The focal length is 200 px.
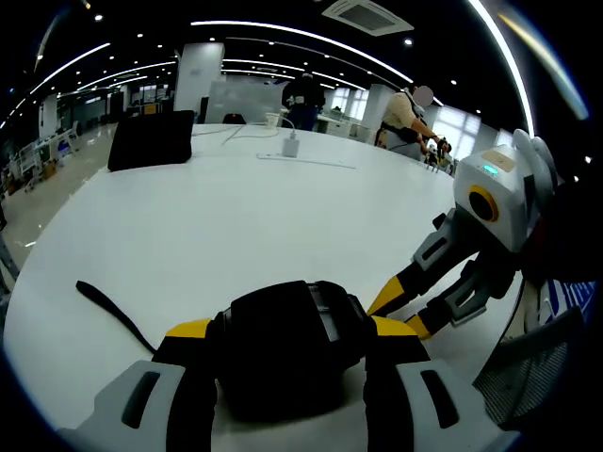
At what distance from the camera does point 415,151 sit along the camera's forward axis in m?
1.38

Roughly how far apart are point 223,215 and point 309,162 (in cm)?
35.2

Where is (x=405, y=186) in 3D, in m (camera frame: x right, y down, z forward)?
(0.356, -0.142, 0.581)

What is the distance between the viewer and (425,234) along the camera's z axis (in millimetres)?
341

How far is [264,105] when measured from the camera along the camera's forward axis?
1.01 metres

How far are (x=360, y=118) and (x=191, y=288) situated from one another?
647.7 centimetres

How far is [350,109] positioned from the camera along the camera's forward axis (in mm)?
5291

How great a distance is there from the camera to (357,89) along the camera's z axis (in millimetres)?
5080

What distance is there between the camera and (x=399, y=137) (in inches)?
51.80

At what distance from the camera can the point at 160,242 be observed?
0.19 meters

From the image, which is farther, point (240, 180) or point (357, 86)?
point (357, 86)

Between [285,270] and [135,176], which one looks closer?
[285,270]

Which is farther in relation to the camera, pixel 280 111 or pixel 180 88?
pixel 180 88

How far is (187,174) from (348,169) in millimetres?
431

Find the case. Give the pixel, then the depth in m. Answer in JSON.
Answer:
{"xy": [291, 343], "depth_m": 0.073}

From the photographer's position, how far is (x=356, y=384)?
117mm

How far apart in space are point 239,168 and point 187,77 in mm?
4665

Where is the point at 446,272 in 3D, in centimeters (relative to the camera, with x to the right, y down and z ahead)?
(12.7, 3.7, 13.4)
